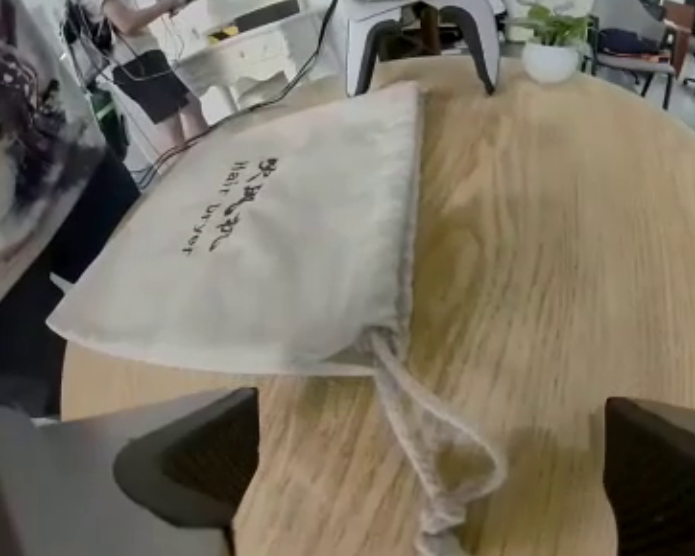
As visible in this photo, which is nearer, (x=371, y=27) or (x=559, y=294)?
(x=559, y=294)

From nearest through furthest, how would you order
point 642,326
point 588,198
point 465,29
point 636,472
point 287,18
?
point 636,472
point 642,326
point 588,198
point 465,29
point 287,18

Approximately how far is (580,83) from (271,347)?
0.374 meters

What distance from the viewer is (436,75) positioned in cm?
29.9

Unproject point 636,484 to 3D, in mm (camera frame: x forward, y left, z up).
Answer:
(56, -89, -74)

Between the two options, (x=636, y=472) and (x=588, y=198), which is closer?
(x=636, y=472)

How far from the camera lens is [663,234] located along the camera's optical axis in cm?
9.9

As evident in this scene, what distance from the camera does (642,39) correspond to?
27.87 inches

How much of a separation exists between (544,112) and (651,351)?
0.222 m

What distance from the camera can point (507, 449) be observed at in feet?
0.281

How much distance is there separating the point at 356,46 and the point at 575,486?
35.1 centimetres

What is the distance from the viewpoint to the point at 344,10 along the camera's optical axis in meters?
0.216

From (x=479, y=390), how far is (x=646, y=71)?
180.3 centimetres

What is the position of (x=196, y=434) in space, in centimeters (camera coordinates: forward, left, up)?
(8.2, 4.6, -4.6)

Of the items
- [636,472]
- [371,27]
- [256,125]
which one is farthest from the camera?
[256,125]

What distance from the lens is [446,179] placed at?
0.582 ft

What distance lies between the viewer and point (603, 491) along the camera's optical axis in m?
0.063

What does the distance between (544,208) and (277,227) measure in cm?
16.4

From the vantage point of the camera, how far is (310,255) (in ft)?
0.528

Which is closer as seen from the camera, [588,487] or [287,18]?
[588,487]

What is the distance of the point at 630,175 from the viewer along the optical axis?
127mm

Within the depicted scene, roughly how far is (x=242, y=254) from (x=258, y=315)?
0.055 metres

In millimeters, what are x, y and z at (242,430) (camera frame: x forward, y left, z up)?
(102, 39, -54)
